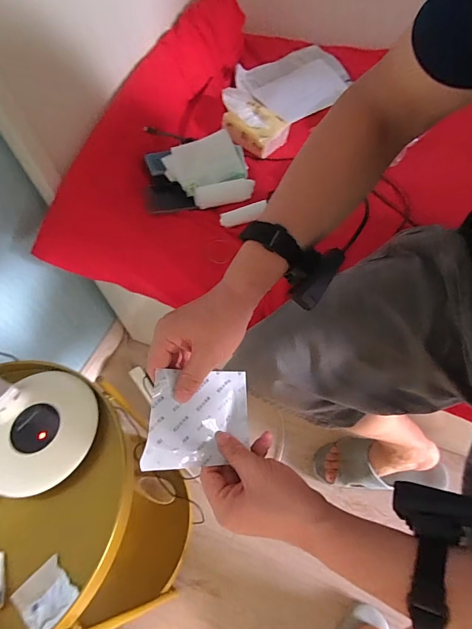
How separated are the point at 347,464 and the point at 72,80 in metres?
1.010

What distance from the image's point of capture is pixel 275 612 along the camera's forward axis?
0.762 metres

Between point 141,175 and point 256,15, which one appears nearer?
point 141,175

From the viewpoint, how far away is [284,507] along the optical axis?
1.092 feet

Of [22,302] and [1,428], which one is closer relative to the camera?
[1,428]

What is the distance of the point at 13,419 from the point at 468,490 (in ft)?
1.945

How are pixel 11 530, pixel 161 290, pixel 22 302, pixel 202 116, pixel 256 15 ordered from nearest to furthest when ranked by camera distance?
pixel 11 530, pixel 161 290, pixel 22 302, pixel 202 116, pixel 256 15

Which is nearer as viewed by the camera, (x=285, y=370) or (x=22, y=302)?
(x=285, y=370)

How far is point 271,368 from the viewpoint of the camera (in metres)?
0.535

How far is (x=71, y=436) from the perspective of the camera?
0.495 meters

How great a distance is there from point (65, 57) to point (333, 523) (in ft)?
2.903

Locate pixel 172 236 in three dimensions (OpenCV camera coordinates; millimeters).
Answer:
(-122, -150, 716)

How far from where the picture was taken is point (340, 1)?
37.92 inches

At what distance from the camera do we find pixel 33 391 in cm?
52.2

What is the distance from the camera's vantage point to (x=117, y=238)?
2.297ft

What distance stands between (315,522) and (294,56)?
3.532ft

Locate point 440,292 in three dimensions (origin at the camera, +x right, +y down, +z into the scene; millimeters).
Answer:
(279, -30, 505)

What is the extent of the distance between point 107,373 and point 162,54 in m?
0.858

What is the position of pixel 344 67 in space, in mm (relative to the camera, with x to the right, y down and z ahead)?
(277, -632, 951)

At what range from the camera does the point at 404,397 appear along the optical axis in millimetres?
568

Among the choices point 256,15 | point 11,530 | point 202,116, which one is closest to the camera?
point 11,530

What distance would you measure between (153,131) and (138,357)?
60.3 centimetres

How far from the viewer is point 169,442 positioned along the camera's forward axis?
1.217ft
